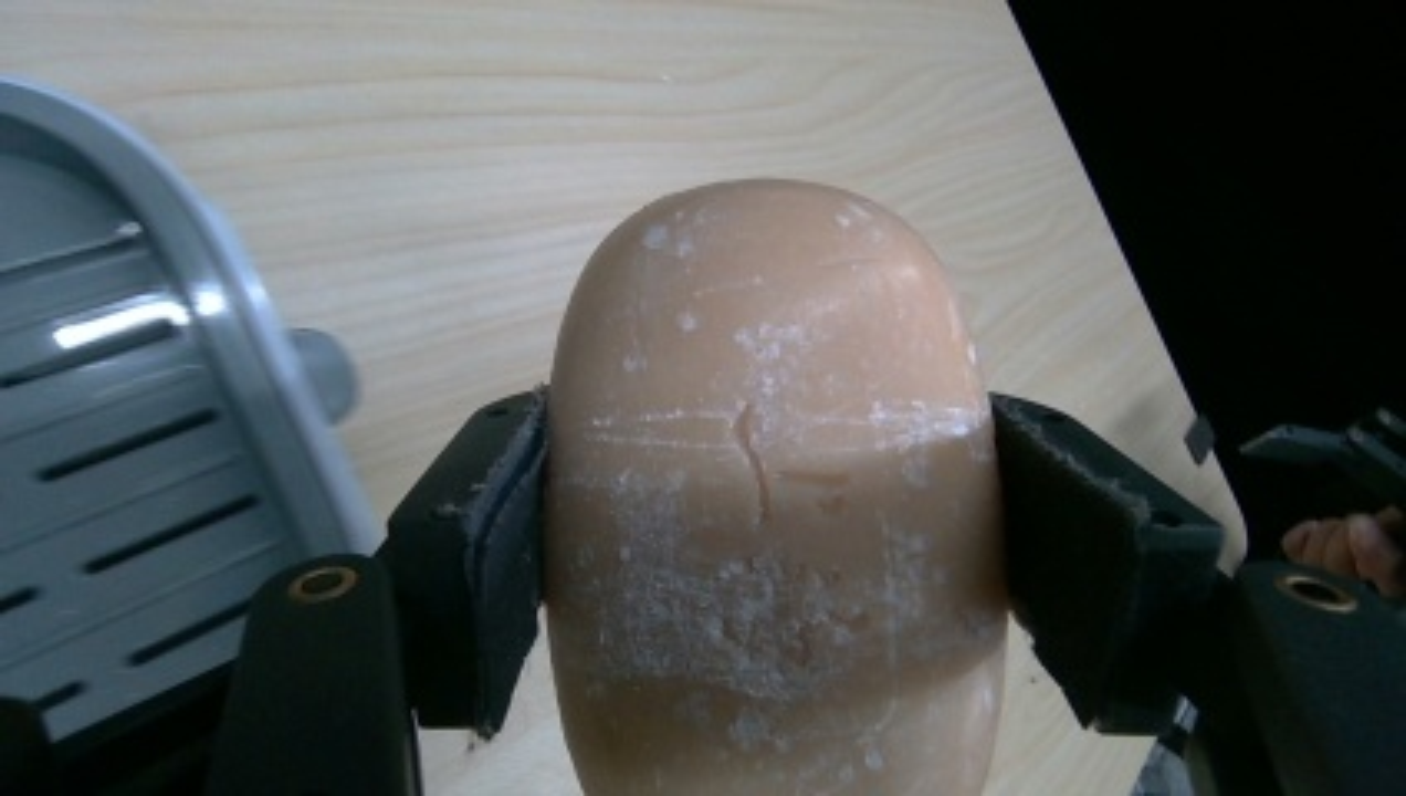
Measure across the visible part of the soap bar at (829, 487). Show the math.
Physical size ≈ 5.1 cm
Edge pixels: (548, 487), (996, 487)
Size in the image = 996 - 548 = 448 px
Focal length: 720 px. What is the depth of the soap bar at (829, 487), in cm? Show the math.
Depth = focal length · physical size / size in the image = 720 · 5.1 / 448 = 8.2 cm
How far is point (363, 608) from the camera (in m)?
0.063
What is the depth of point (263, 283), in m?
0.173
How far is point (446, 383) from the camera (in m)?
0.193
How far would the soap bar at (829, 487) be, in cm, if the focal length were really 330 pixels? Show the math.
Depth = focal length · physical size / size in the image = 330 · 5.1 / 448 = 3.8 cm
